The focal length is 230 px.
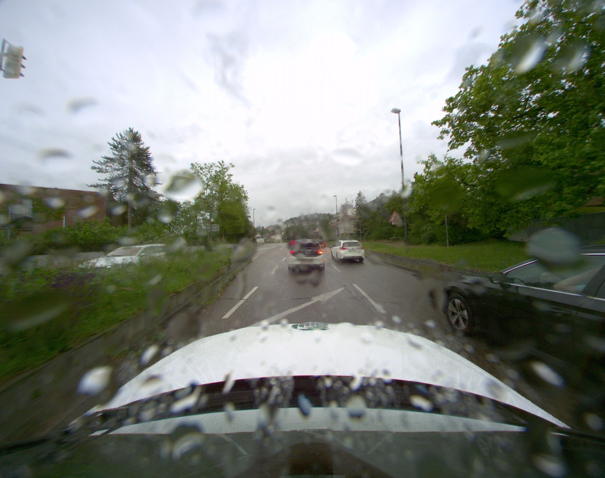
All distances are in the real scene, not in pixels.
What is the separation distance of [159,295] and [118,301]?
81 cm

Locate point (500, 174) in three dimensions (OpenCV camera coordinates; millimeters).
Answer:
(9259, -2978, 10847)

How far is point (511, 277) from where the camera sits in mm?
2607

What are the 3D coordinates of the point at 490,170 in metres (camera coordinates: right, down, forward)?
(8.72, -3.12, 10.72)

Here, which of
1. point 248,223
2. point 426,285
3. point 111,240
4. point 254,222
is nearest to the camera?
point 426,285

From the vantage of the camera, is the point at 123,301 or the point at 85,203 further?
the point at 85,203

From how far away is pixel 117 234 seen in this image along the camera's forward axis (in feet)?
68.3

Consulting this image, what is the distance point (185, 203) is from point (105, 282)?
49.4 meters

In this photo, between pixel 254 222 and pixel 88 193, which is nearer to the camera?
pixel 88 193

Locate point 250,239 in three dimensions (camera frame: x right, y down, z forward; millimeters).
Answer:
(-15414, 609, 62262)

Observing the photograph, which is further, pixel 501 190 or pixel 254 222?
pixel 254 222

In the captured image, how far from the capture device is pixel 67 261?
544 centimetres

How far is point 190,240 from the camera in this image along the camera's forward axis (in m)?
30.7

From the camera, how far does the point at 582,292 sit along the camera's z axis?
2.06 metres

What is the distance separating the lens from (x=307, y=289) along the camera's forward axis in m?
10.0

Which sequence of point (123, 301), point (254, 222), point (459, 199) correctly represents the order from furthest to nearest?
1. point (254, 222)
2. point (459, 199)
3. point (123, 301)

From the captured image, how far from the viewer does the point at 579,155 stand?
24.0 ft

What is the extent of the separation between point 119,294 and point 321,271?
7.80 meters

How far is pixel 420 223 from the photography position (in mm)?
31715

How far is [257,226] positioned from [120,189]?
3342 cm

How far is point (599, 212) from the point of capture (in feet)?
53.3

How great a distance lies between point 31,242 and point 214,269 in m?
5.65

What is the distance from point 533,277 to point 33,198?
152 feet
